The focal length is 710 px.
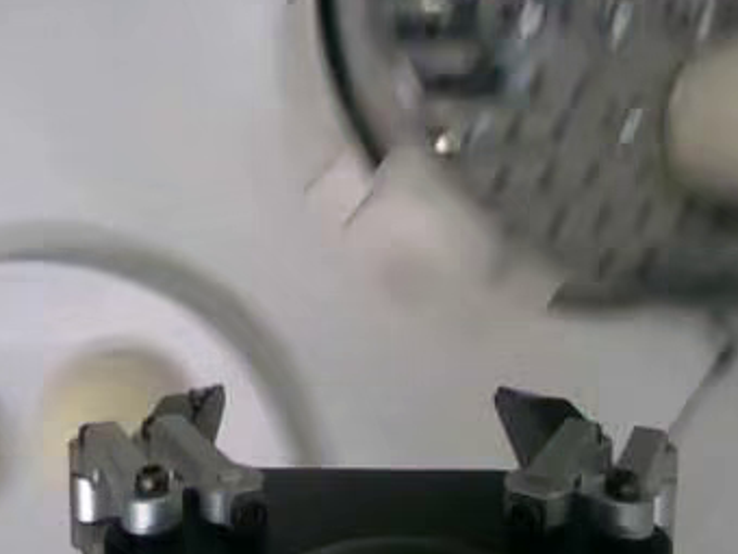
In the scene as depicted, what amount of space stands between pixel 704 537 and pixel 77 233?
49.4 centimetres

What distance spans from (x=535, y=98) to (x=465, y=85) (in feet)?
0.120

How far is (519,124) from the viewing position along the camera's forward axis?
33.8cm

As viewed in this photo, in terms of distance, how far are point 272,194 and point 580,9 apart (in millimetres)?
211

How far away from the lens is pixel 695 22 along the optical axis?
1.201ft

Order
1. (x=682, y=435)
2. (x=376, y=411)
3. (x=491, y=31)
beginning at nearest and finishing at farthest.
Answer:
(x=491, y=31) < (x=376, y=411) < (x=682, y=435)

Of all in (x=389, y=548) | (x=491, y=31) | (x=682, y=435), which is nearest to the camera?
(x=389, y=548)

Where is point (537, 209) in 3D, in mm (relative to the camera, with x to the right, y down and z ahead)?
(79, -32, 341)

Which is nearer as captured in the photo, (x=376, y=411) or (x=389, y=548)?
(x=389, y=548)

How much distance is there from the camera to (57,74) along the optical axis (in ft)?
1.347

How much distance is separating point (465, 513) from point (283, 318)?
12.11 inches

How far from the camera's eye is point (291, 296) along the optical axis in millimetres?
456

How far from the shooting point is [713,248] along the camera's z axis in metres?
0.353

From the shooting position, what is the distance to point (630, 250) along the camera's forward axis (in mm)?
358

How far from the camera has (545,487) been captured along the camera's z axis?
15.8 cm

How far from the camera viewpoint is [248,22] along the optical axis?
445 millimetres

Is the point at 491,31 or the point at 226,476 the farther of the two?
the point at 491,31

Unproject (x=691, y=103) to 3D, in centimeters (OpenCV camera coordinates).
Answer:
(15.6, -8.5, 34.8)

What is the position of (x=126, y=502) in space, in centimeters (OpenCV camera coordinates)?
(-5.0, 4.6, 14.6)

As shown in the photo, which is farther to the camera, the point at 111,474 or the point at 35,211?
the point at 35,211

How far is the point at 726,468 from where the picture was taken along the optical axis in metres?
0.557

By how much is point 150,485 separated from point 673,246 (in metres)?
0.296

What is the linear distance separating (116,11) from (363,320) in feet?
0.818
